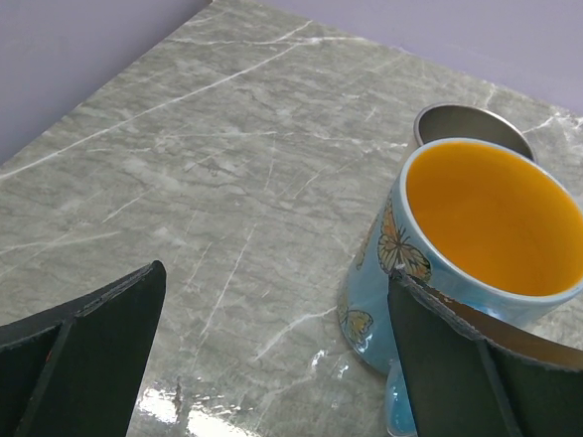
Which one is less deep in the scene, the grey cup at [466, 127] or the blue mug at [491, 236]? The blue mug
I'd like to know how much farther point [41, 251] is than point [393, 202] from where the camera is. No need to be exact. 76 millimeters
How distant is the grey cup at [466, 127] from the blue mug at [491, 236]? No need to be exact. 94 millimeters
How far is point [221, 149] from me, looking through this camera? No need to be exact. 319 millimeters
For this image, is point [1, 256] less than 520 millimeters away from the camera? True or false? True
